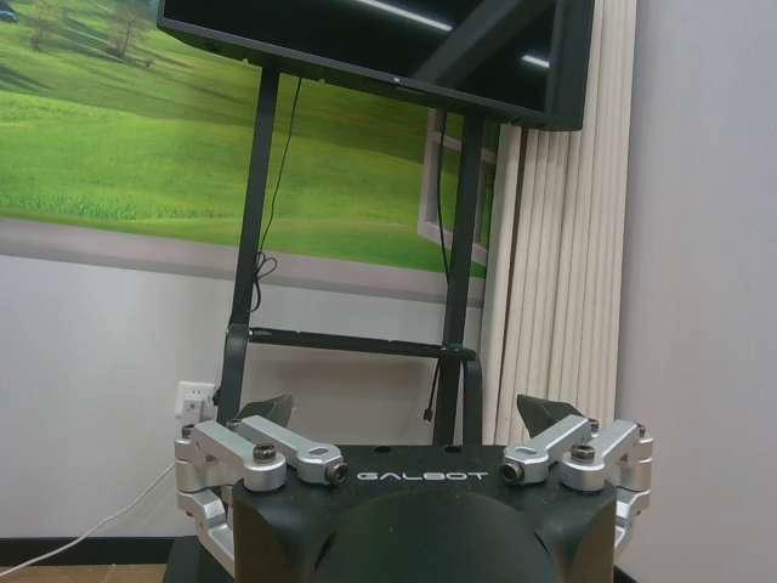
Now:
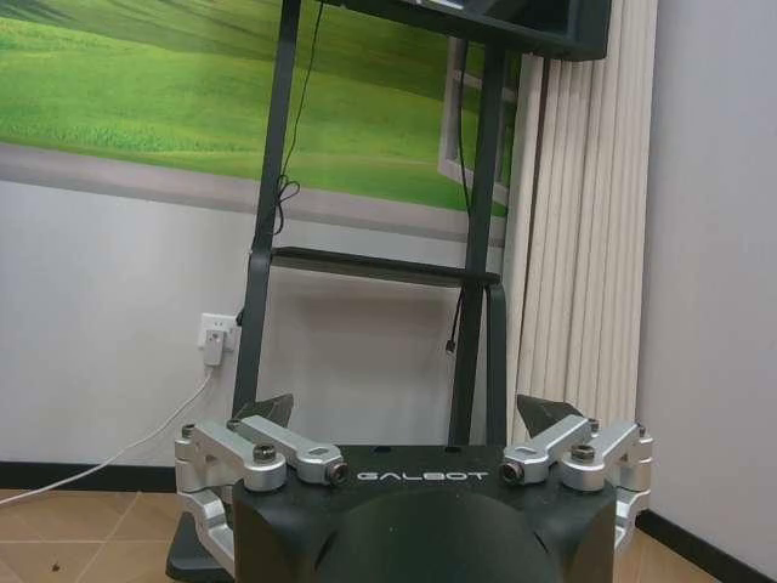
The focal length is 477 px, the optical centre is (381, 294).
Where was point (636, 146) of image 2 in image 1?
[612, 211]
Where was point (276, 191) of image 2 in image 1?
[253, 267]
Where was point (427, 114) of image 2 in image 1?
[407, 176]
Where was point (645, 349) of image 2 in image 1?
[620, 410]
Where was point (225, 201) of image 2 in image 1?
[203, 268]
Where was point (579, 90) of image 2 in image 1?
[556, 158]
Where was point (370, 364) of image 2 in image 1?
[349, 428]
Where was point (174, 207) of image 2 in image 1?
[151, 275]
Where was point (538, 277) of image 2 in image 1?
[515, 344]
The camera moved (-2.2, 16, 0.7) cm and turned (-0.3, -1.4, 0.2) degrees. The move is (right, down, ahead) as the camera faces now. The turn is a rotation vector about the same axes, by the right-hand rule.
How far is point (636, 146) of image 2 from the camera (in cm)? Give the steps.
Match in image 1: (612, 211)
Lens distortion: small
Without the rotation = (612, 211) rotated by (0.3, 1.4, -0.2) degrees = (626, 207)
Disparity in y = 207 - 146 = 61 px
Pixels from centre = 207 - 294 = -87 px
Depth = (focal length × move down - pixels from centre × move ahead) / disparity = (477 × 16 - (-87) × 0.7) / 61 = (7632 - (-60.9)) / 61 = 7692.9 / 61 = 126.1 cm
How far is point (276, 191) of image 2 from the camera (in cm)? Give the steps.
Match in image 1: (253, 267)
Lens distortion: small
Without the rotation = (253, 267) rotated by (0.3, 1.4, -0.2) degrees = (265, 265)
Disparity in y = 265 - 191 = 74 px
Pixels from centre = 265 - 294 = -29 px
Depth = (focal length × move down - pixels from centre × move ahead) / disparity = (477 × 16 - (-29) × 0.7) / 74 = (7632 - (-20.3)) / 74 = 7652.3 / 74 = 103.4 cm
